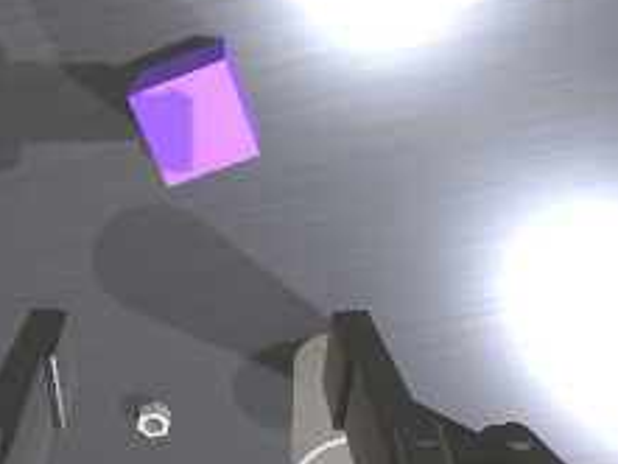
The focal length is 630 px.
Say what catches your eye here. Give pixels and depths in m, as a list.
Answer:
- nut [155,415]: 0.380 m
- cube [194,113]: 0.262 m

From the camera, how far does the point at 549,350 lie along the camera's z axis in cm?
40.2

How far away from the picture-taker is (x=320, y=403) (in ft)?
1.05

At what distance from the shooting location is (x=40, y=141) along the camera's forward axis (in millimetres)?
301

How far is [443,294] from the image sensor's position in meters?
0.37

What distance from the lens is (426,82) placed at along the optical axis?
0.31 m
